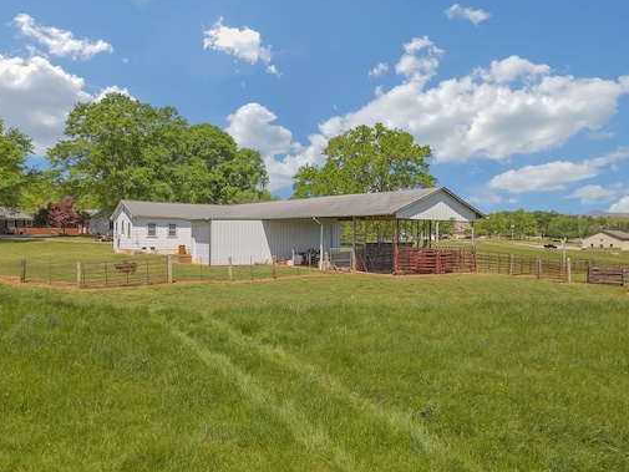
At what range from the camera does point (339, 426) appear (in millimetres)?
4893

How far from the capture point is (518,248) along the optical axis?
73.5 meters

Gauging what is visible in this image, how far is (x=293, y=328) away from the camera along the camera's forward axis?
9102 millimetres

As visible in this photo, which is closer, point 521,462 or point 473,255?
point 521,462

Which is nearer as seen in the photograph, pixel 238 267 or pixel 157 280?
pixel 157 280

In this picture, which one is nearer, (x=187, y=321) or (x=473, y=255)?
(x=187, y=321)

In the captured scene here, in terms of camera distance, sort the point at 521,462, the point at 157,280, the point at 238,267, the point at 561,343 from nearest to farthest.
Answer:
the point at 521,462 < the point at 561,343 < the point at 157,280 < the point at 238,267

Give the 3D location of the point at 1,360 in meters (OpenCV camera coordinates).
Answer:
(-4.61, 1.84, 6.12)

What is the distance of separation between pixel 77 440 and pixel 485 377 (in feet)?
17.7

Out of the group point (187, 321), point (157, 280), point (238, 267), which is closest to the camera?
point (187, 321)

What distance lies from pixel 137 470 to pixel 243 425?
1.23 meters

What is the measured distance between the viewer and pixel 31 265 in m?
23.3

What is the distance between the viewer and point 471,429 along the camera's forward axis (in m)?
4.98

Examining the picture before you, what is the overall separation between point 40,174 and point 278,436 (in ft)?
175

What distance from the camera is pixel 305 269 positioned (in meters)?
25.3

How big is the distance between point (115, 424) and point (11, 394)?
158 cm

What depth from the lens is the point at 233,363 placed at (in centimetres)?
711

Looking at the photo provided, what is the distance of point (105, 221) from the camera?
197 ft

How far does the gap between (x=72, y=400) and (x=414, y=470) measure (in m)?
4.10

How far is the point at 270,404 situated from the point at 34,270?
67.2 ft

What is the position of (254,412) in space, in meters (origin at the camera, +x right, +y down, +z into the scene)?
(-0.72, 2.12, 5.15)

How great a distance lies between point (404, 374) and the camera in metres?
6.61

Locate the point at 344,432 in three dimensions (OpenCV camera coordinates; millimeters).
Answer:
(324, 2163, 4762)
